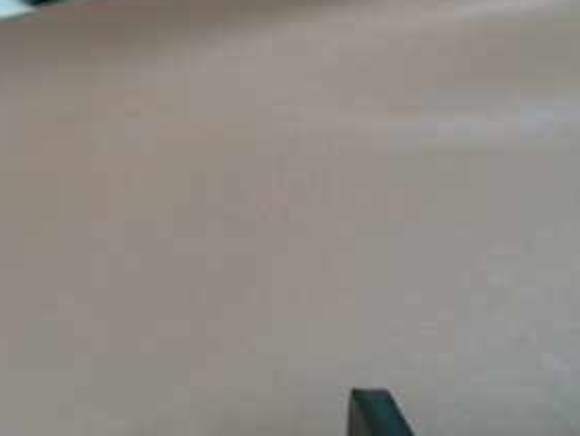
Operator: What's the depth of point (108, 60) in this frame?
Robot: 36.5 centimetres
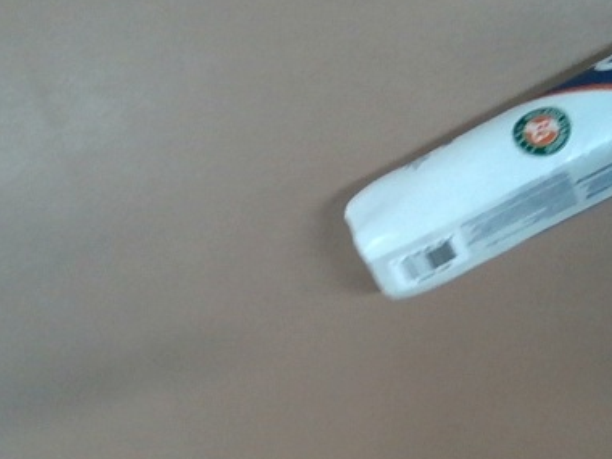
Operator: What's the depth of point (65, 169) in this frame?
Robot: 42.7 centimetres
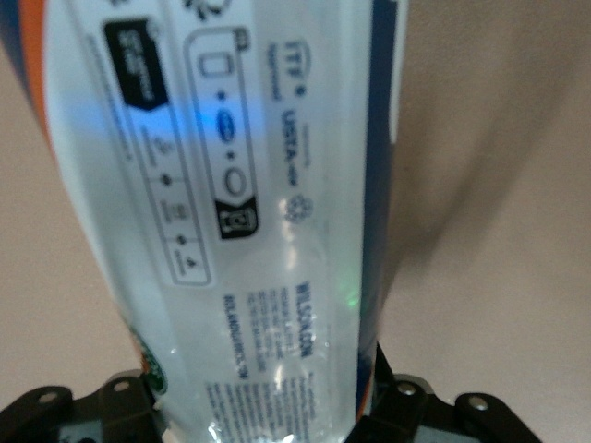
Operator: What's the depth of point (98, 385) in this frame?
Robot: 19.6 centimetres
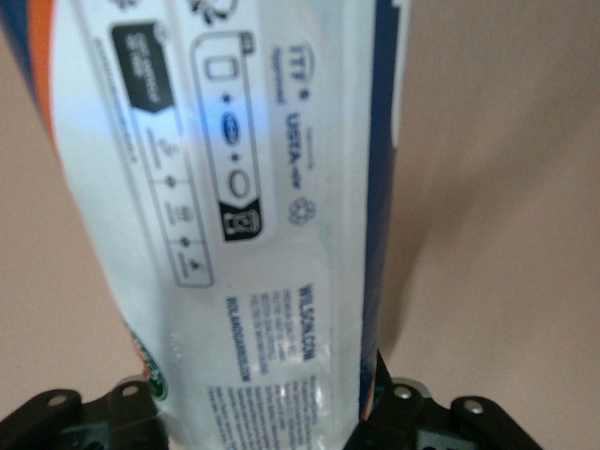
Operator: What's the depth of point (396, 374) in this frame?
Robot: 20.1 centimetres
